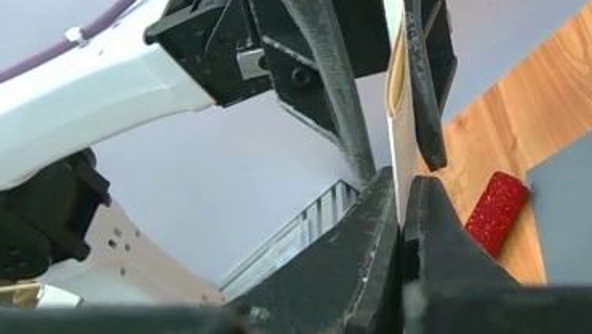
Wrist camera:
Q: Let me check the distance from the surface at 532,246 to the surface at 338,58.
A) 321 mm B) 484 mm
A: B)
Q: Tell me the distance between the surface at 20,210 and the surface at 148,173.
A) 3027 mm B) 874 mm C) 470 mm D) 1627 mm
A: C)
Q: Who's closer to the camera, the surface at 192,125 or the surface at 380,43?
A) the surface at 380,43 B) the surface at 192,125
A: A)
